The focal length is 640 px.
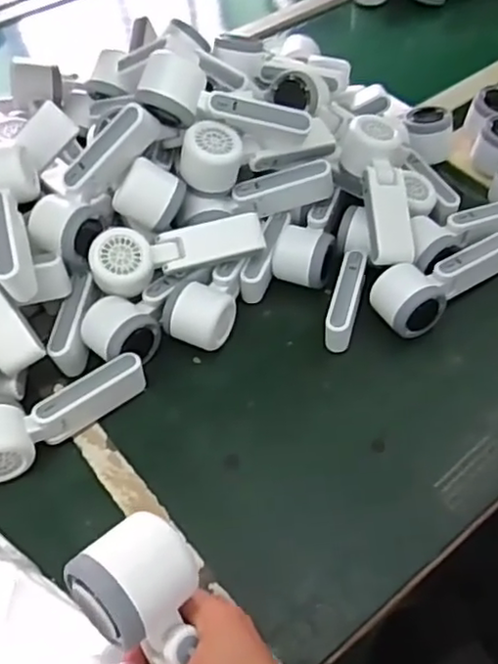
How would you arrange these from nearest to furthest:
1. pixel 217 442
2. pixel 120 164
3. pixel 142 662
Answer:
pixel 142 662, pixel 217 442, pixel 120 164

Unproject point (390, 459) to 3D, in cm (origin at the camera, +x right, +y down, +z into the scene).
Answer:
(12.5, 11.2, 55.0)

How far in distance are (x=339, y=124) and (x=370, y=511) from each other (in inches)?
16.54

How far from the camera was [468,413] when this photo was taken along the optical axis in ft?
1.87

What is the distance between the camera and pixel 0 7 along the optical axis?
3.821 feet

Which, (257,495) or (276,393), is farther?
(276,393)

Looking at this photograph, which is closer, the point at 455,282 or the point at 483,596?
the point at 455,282

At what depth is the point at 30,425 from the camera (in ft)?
1.82

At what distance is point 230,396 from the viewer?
594 mm

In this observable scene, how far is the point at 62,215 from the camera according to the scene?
62.6 cm

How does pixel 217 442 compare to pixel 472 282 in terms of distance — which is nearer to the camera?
pixel 217 442

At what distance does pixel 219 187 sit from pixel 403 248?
19.4cm

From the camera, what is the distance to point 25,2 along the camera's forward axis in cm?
118.8

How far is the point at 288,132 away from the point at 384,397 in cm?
27.8

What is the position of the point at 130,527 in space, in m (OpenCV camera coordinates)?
(-0.067, 0.112, 0.366)

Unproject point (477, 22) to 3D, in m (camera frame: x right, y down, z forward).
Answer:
(0.399, -0.536, 1.099)

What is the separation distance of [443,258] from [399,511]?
0.26 meters

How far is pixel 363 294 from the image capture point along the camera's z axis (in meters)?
0.65

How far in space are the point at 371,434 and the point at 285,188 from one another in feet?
0.88

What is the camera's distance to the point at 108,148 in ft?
1.99

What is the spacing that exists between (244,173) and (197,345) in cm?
18.4

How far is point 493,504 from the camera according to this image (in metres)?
0.52

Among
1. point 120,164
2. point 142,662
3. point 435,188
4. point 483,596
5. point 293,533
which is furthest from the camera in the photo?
point 483,596
